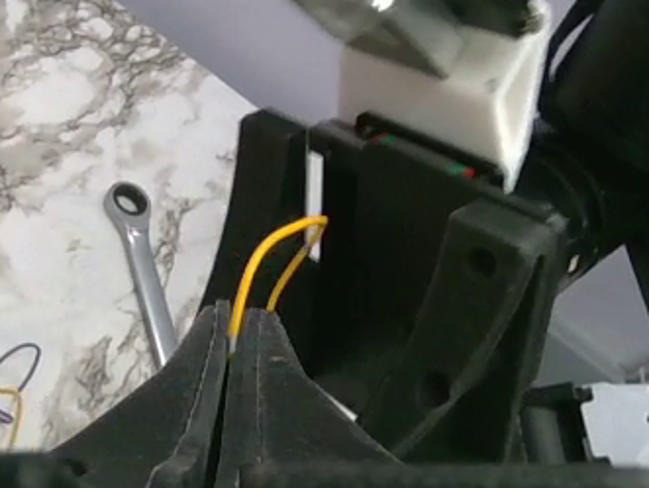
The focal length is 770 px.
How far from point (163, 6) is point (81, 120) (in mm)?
171

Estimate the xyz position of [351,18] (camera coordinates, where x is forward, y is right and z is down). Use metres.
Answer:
(0.179, 0.006, -0.053)

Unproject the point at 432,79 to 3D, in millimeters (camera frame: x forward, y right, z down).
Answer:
(190, 26, -40)

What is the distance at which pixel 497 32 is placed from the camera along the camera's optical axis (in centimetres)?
18.0

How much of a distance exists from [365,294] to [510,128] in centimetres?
6.5

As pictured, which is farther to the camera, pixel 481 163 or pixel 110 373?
pixel 110 373

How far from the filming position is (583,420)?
18.57 inches

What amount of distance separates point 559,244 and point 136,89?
492mm

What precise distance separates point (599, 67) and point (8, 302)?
0.358m

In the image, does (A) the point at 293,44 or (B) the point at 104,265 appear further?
(A) the point at 293,44

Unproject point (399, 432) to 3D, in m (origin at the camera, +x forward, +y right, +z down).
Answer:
(0.190, 0.018, 0.046)

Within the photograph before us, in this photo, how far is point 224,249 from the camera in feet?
0.754

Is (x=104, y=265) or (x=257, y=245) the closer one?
(x=257, y=245)

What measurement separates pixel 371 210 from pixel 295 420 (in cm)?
12.9

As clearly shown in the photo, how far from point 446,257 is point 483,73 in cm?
4.5

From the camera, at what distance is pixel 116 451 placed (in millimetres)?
77

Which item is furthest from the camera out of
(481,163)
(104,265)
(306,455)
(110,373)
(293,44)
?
(293,44)

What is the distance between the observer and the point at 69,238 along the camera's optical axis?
19.61 inches

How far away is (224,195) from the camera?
2.008 feet

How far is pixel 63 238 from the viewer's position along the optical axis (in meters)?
0.495

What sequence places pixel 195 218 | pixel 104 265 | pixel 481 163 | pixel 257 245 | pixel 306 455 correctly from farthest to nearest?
pixel 195 218 > pixel 104 265 > pixel 257 245 > pixel 481 163 > pixel 306 455

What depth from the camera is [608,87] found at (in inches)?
8.98

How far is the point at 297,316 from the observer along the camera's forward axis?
0.238 m
